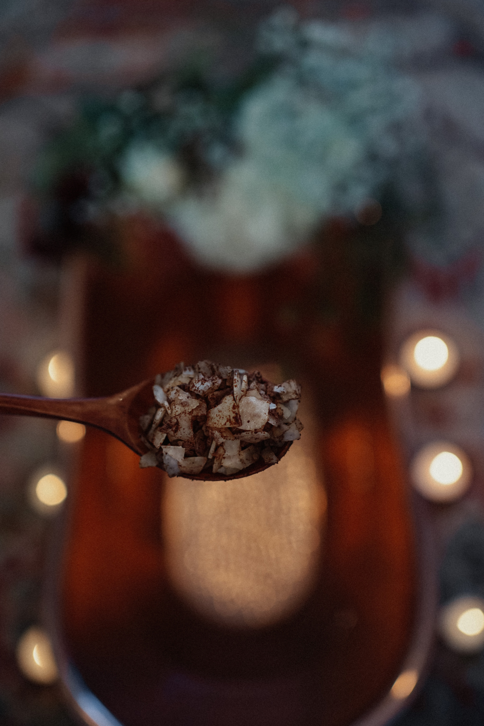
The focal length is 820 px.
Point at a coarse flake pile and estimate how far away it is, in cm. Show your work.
Position in the image: (218, 420)
Edge pixels: (142, 429), (296, 410)
Size in pixels = √((296 − 142)² + (429 − 410)²) = 155 px
True size ≈ 5.0 cm
Distance from the camera = focal length × true size / size in pixels = 820 × 5.0 / 155 = 26.5 cm
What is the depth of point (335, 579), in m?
0.387
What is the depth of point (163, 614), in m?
0.387
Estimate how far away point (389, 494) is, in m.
0.373
